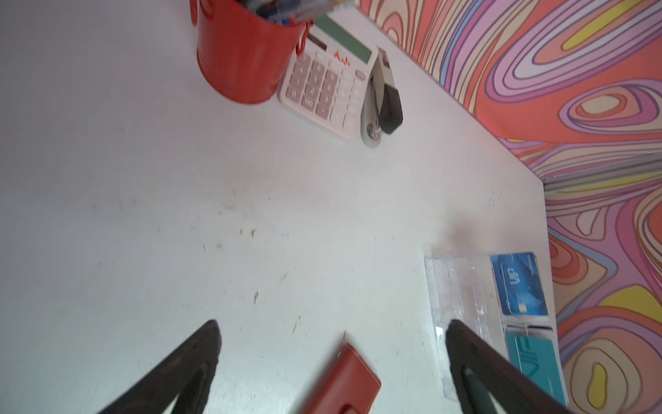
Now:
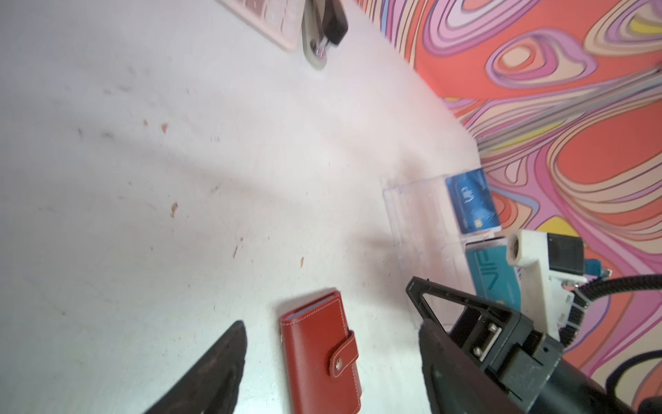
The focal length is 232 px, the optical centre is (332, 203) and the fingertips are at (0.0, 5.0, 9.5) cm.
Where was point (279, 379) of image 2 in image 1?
out of view
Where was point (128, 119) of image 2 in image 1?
[231, 231]
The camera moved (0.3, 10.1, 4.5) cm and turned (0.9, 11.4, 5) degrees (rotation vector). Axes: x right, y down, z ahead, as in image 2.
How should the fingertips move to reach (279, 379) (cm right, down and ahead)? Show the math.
In image 1: out of view, so can't triangulate
Depth by eye ≈ 19.9 cm
Right of the camera ≈ -4.5 cm
Down from the camera ≈ 14.2 cm
From the fingertips = (right, down, depth) - fingertips = (-4.5, 14.2, 19.9) - (0.0, 5.0, 9.5) = (-4.5, 9.2, 10.4) cm
Between the fingers? no
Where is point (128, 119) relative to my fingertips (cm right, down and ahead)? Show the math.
In image 1: (231, 231)
Lens distortion: small
With the camera's turn undone = (231, 231) rotated by (-0.9, -11.4, -5) degrees = (173, 250)
Parallax in y = 250 - 119 = 131 px
Pixels from centre = 250 - 203 = 47 px
Depth = (focal length · move down - pixels from centre · move ahead) / parallax = (232 · 10.1 - 47 · 4.5) / 131 = (2343.2 - 211.5) / 131 = 2131.7 / 131 = 16.3 cm
Right of the camera ≈ -14.4 cm
Down from the camera ≈ -5.5 cm
From the fingertips = (right, down, depth) - fingertips = (-14.4, -5.5, 16.3) - (0.0, 5.0, 9.5) = (-14.4, -10.5, 6.8) cm
Between the fingers? no
